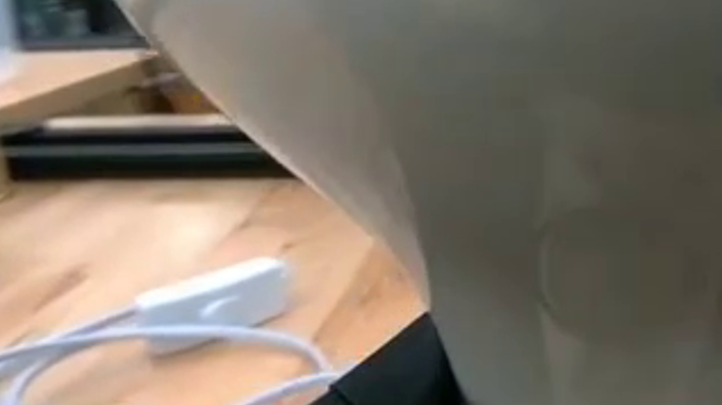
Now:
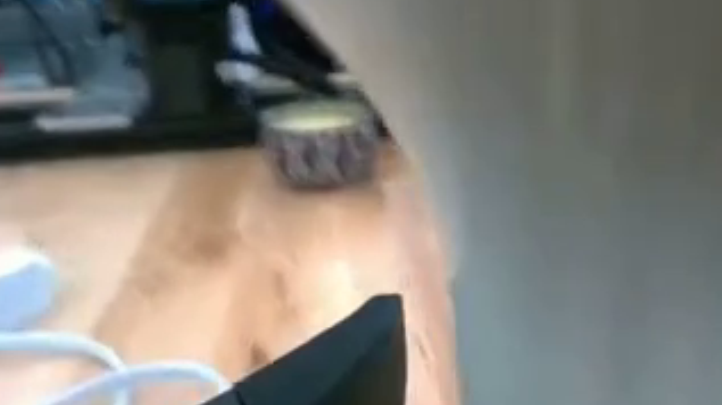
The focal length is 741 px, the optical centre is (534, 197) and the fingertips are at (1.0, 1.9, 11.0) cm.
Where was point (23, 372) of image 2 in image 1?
[259, 362]
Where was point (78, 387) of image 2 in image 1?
[292, 382]
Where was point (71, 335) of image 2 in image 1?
[292, 337]
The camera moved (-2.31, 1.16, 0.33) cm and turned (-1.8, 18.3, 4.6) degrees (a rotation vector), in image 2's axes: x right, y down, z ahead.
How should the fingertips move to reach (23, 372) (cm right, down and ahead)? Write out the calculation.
Same point in image 1: (259, 362)
Lens distortion: small
With the camera's turn undone = (259, 362) rotated by (1.8, -18.3, -4.6) degrees = (-37, 403)
Disparity in x = -37 − 23 = -60 px
Pixels from centre = -37 − 534 = -571 px
Depth = (focal length × move right − pixels from centre × move ahead) ÷ disparity = (741 × (-2.31) − (-571) × 0.33) ÷ (-60) = (-1711.71 − (-188.43)) ÷ (-60) = -1523.28 ÷ (-60) = 25.4 cm
Right of the camera ≈ -17.8 cm
Down from the camera ≈ 6.0 cm
From the fingertips = (right, down, depth) − fingertips = (-17.8, 6.0, 25.4) − (1.0, 1.9, 11.0) = (-18.8, 4.1, 14.4) cm
Would the fingertips close on that exact spot? no
